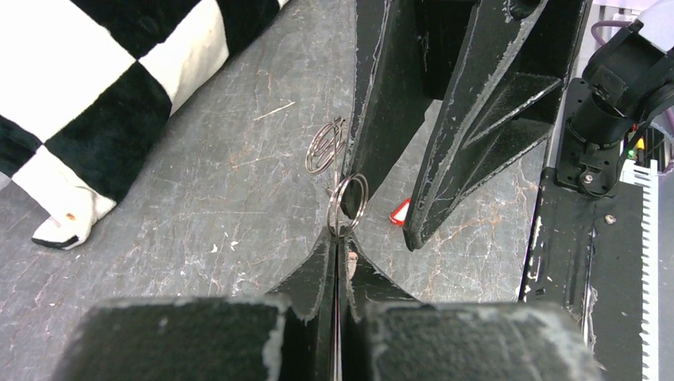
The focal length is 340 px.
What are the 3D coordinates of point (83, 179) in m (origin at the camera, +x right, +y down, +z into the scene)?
(-0.319, -0.015, 0.419)

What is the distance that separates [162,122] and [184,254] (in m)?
0.188

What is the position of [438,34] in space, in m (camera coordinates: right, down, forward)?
(0.040, -0.066, 0.143)

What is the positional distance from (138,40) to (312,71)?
0.255m

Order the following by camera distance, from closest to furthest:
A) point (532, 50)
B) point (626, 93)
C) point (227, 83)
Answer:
point (532, 50) → point (626, 93) → point (227, 83)

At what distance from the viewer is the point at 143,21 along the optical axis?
0.413 metres

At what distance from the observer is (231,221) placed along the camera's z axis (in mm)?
443

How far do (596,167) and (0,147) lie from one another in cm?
71.1

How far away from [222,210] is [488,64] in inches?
16.16

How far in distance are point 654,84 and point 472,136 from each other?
36.6 centimetres

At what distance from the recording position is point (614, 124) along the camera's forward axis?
1.348 ft

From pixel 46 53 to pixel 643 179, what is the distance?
711mm

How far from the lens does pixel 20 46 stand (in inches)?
13.84

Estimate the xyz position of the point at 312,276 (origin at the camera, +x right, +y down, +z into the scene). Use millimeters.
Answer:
(-8, 23, 92)

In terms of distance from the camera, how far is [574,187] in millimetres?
427

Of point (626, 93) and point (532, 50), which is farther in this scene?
point (626, 93)

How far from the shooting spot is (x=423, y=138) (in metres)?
0.489

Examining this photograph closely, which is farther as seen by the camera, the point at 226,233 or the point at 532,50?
the point at 226,233

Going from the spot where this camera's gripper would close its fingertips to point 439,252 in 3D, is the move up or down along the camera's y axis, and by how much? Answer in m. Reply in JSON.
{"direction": "down", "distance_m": 0.053}

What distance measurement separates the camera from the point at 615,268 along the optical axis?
14.84 inches

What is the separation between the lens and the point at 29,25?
352 mm

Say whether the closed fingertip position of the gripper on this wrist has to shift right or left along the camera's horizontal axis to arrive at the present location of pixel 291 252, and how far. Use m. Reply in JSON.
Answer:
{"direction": "left", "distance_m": 0.060}

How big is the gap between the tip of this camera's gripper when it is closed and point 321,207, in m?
0.296

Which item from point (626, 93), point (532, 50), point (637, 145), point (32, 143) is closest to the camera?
point (532, 50)

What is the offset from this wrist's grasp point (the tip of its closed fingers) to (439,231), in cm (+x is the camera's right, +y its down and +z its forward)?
(12.0, 3.0, 26.7)

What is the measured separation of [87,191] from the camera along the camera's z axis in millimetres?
429

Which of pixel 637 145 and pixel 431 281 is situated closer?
pixel 431 281
